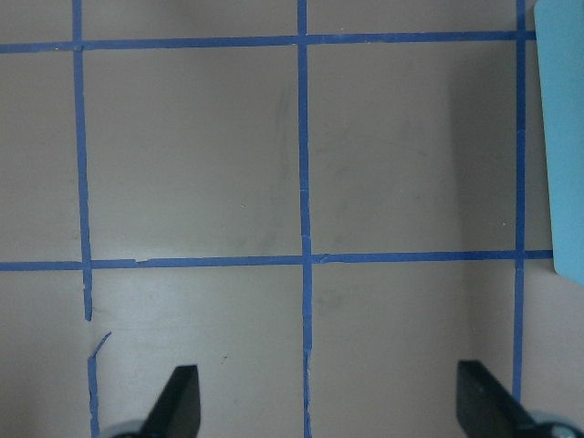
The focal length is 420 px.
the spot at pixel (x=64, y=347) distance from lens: 19 in
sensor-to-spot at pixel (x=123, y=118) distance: 18 in
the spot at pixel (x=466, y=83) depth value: 18 in
